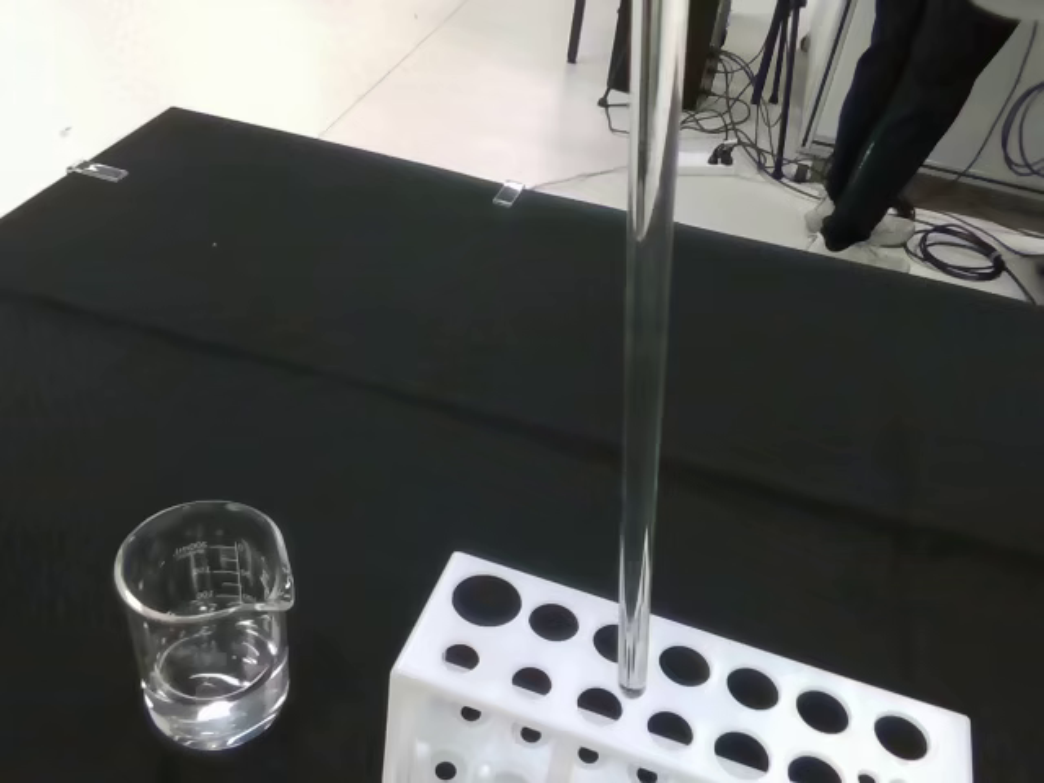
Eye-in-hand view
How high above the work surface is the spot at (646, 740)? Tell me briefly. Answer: Its height is 0.090 meters.
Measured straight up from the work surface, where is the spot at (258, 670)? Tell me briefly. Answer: It's 0.042 meters up.
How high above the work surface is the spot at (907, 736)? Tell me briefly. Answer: It's 0.089 meters up.
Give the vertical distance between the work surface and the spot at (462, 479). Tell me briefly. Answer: Its height is 0.000 meters.
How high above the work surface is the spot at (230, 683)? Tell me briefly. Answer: It's 0.045 meters up.
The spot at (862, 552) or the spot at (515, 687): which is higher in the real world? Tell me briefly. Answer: It's the spot at (515, 687).
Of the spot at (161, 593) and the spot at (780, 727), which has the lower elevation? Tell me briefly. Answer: The spot at (161, 593) is lower.
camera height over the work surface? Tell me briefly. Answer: The camera is at 0.421 meters.
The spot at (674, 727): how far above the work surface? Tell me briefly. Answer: It's 0.083 meters up.
